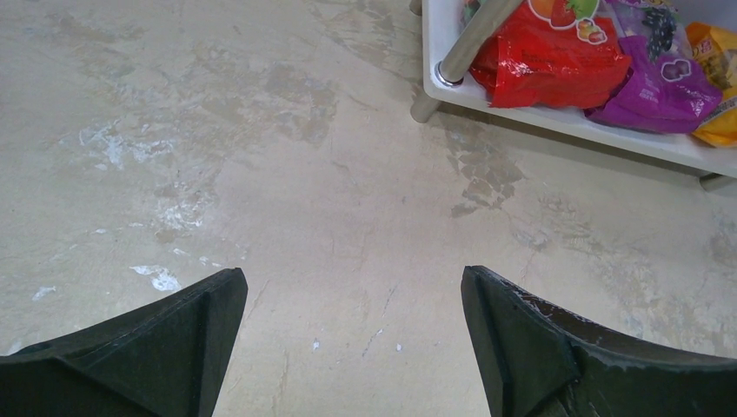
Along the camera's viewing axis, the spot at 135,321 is eighty-nine millimetres out.
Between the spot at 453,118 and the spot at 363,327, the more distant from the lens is the spot at 453,118.
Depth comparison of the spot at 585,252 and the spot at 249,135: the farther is the spot at 585,252.
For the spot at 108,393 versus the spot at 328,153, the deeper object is the spot at 328,153.
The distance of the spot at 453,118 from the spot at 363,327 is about two hundred fifty-two millimetres.
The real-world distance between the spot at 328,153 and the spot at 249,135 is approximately seventy-three millimetres.
